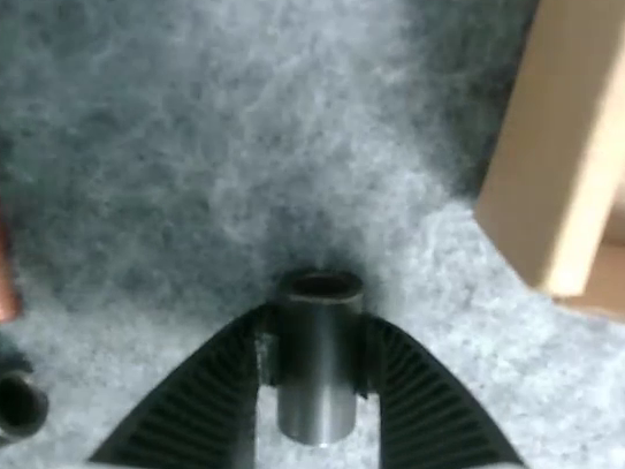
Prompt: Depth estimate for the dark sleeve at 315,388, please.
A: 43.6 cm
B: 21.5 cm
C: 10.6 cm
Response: C

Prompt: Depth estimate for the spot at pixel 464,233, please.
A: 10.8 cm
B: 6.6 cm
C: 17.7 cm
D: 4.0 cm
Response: A

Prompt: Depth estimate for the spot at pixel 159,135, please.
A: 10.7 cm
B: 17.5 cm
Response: A

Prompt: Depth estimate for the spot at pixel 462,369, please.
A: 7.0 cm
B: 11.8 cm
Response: B

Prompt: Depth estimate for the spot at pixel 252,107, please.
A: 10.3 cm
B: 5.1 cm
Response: A

